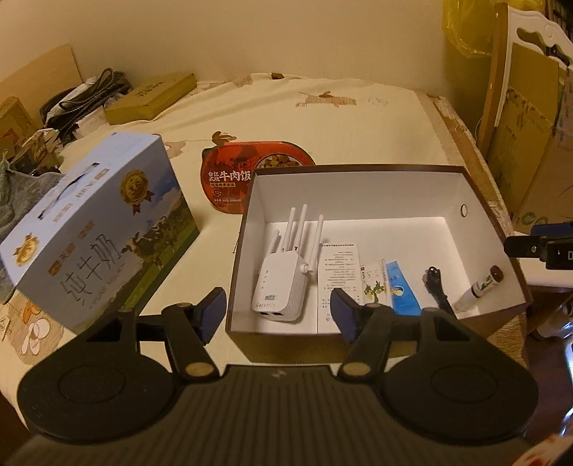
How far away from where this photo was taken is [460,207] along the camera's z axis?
367 mm

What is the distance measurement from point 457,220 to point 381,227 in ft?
0.456

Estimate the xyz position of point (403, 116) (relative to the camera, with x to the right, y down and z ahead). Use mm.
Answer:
(384, -342, 703)

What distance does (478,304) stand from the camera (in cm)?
30.0

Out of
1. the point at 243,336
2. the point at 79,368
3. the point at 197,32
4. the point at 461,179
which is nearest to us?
the point at 79,368

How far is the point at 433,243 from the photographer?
15.62 inches

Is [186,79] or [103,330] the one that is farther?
[186,79]

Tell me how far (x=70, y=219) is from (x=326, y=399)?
12.06 inches

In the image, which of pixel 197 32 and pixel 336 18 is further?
pixel 197 32

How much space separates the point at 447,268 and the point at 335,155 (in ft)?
1.168

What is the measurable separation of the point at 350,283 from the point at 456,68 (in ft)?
3.177

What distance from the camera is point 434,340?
0.066m

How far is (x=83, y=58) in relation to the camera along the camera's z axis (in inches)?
41.43

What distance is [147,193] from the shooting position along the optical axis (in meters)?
0.333

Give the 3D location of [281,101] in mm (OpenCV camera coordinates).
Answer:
(11, -424, 827)

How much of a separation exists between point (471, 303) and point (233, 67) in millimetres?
1177

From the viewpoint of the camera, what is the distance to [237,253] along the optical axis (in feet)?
0.951

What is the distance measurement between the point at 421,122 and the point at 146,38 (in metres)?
1.263

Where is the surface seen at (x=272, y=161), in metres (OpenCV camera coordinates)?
(-0.009, -0.108, 0.429)

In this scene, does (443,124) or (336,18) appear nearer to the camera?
(443,124)

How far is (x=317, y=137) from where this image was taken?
0.654 metres

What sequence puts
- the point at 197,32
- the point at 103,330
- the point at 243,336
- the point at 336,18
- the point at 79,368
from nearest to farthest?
the point at 79,368 < the point at 103,330 < the point at 243,336 < the point at 336,18 < the point at 197,32

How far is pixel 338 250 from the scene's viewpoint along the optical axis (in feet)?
1.202
